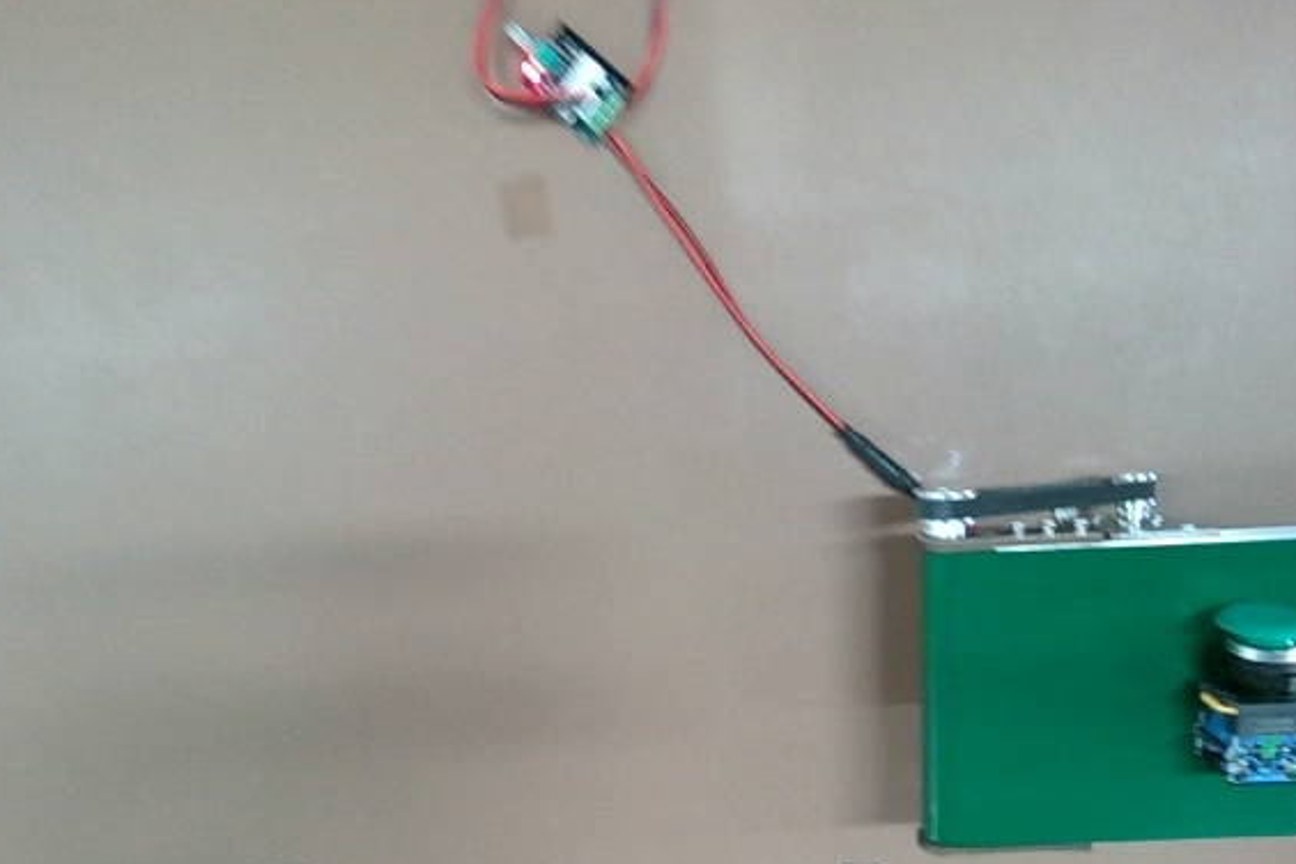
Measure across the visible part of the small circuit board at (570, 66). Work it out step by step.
Actual size ≈ 3.1 cm
Edge pixels: (545, 93), (589, 46)
Apparent size = sqrt((589 - 545)^2 + (93 - 46)^2) = 64 px
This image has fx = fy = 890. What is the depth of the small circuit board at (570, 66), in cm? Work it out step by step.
Depth = focal length * actual size / apparent size = 890 * 3.1 / 64 = 43.1 cm
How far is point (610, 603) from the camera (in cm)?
49.4
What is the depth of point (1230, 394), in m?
0.457
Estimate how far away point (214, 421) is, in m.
0.485
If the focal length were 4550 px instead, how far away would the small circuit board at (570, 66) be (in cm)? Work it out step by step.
Depth = focal length * actual size / apparent size = 4550 * 3.1 / 64 = 220.4 cm
